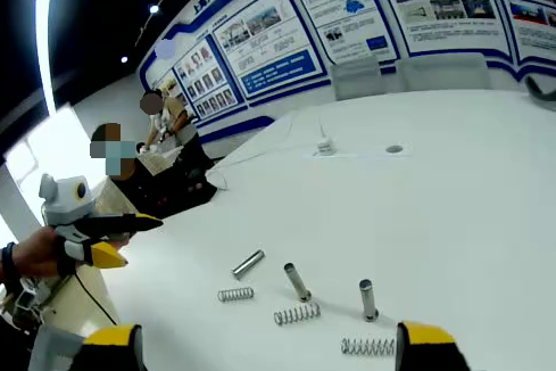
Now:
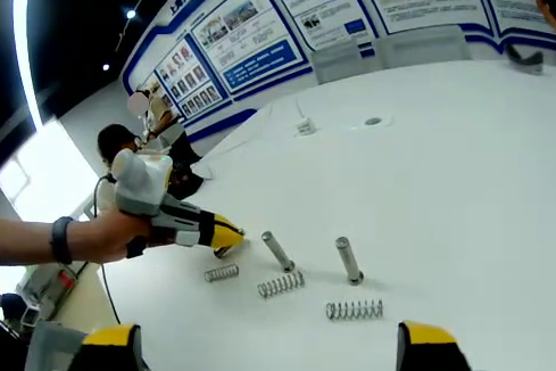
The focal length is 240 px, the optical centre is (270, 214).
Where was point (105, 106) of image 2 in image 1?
[121, 98]
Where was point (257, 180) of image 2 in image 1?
[274, 198]
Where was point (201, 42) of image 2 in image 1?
[222, 44]
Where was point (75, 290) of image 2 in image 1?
[73, 279]
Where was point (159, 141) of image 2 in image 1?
[173, 140]
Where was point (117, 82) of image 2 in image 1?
[134, 75]
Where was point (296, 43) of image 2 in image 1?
[316, 55]
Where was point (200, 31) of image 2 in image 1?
[222, 33]
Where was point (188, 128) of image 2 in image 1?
[200, 128]
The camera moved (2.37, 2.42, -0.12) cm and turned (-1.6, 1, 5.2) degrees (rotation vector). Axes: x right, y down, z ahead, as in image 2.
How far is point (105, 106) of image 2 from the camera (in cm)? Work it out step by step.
Match in image 1: (121, 98)
Lens distortion: too large to triangulate
Depth by eye ≈ 350.0 cm
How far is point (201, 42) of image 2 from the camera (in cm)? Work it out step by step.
Match in image 1: (222, 44)
Lens distortion: too large to triangulate
Depth by eye ≈ 228.8 cm
